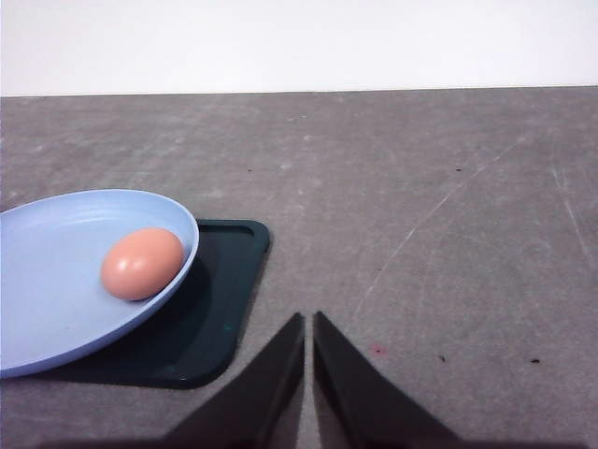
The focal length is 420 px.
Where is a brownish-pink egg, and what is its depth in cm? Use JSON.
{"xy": [144, 261], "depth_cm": 27.7}
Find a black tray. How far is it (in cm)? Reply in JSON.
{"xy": [183, 346], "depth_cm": 26.3}
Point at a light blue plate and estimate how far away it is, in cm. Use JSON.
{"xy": [59, 315], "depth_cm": 28.7}
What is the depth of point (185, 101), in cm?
69.6
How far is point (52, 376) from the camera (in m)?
0.251
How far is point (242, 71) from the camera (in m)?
0.696
